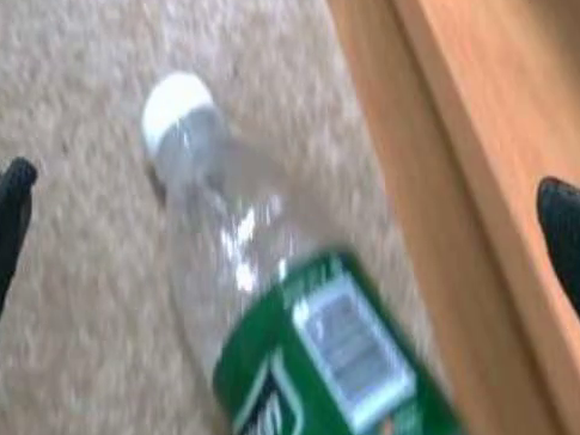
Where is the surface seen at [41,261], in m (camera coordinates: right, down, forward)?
(-0.092, 0.012, 0.208)

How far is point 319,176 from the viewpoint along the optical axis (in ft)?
0.94

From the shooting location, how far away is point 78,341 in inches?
7.84

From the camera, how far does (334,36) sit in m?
0.35

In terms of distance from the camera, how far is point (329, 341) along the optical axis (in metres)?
0.16

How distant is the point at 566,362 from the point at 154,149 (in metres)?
0.15

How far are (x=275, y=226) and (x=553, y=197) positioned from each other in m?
0.09

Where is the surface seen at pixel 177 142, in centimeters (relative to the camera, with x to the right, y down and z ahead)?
(-4.3, -2.1, 21.6)

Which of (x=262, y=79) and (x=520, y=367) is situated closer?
(x=520, y=367)

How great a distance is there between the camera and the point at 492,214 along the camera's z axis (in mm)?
216

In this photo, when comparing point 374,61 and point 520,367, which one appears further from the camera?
point 374,61

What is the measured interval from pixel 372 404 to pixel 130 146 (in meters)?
0.15

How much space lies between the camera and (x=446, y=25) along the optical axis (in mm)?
264

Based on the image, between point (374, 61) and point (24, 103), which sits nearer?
point (24, 103)

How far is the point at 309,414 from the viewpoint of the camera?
15.6 centimetres

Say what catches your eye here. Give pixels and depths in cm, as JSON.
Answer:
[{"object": "bottle", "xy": [288, 336], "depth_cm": 16.4}]

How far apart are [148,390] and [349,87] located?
18.4cm

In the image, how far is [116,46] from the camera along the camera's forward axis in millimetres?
281
